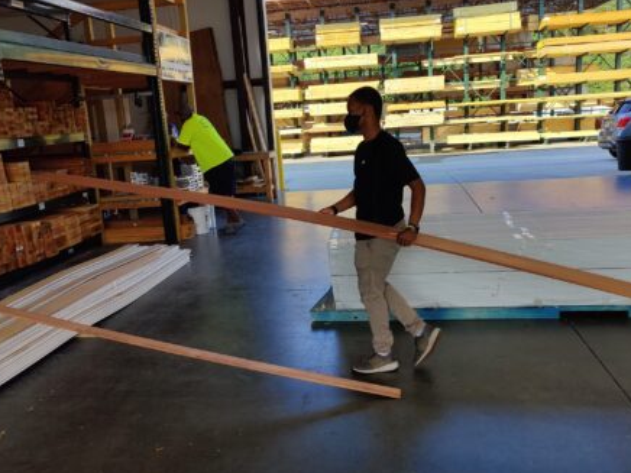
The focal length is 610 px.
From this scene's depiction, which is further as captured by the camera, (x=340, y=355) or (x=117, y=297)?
(x=117, y=297)

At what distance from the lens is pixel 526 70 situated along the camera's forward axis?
65.6ft

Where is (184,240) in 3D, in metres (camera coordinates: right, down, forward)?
(-2.01, 0.07, 9.31)

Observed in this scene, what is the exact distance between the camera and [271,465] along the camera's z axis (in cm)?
324

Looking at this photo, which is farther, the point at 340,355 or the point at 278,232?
the point at 278,232

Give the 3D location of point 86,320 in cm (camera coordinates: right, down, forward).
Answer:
(-210, 77, 556)

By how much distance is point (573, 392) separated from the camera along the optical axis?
12.5 ft

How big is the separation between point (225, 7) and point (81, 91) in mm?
5508

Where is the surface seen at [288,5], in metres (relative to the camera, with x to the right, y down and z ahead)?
(-0.91, -7.87, 20.48)

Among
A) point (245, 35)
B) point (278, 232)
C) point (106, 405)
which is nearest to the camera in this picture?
point (106, 405)

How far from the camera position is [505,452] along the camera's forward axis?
3.21 meters

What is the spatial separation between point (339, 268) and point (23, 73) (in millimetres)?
5246

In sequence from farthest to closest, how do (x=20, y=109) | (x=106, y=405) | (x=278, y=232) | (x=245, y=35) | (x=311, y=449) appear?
1. (x=245, y=35)
2. (x=278, y=232)
3. (x=20, y=109)
4. (x=106, y=405)
5. (x=311, y=449)

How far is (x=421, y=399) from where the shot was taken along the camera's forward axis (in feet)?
12.6

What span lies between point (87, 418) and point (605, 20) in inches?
775

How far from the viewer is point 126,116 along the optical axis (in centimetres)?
1196

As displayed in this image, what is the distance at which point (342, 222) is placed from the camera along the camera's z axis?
3.41 meters

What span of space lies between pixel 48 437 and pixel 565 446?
9.79 feet

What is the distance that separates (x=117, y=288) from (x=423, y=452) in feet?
13.2

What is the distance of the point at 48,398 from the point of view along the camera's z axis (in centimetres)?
423

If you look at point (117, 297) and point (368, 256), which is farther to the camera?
point (117, 297)

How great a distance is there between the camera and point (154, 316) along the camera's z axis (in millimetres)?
5880

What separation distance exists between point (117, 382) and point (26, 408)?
24.1 inches
